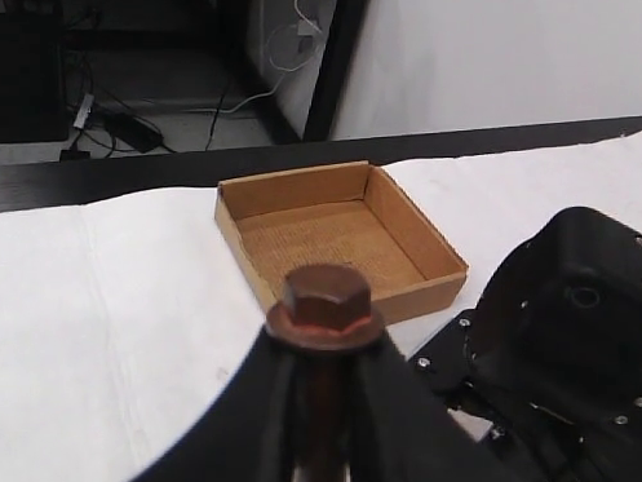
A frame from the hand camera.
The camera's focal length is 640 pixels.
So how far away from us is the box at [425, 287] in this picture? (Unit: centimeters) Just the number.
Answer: 48
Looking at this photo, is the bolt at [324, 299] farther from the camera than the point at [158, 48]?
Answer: Nope
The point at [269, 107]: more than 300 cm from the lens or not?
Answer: Nope
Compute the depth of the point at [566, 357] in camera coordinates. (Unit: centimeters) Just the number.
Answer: 24
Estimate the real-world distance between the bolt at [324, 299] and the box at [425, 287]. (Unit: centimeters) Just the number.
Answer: 39
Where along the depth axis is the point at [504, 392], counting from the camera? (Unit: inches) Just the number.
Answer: 11
